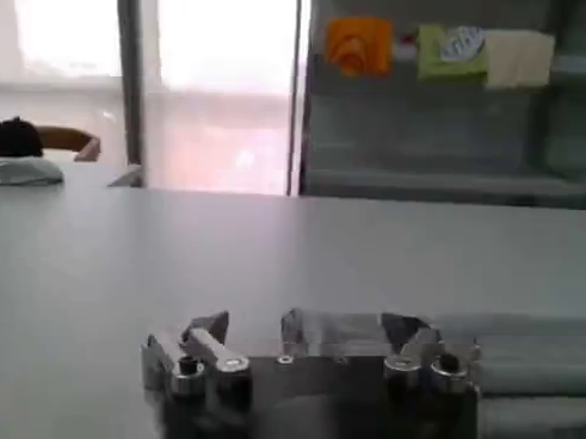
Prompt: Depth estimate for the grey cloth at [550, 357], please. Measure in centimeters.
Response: 28.0 cm.

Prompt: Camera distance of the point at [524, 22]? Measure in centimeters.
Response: 148.8 cm.

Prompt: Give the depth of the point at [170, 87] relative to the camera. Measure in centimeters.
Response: 169.7 cm.

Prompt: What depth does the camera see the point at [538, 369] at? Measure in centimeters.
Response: 26.3 cm.

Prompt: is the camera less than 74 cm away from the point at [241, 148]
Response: No.

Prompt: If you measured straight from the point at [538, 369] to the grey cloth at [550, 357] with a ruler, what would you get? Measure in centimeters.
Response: 2.5 cm.

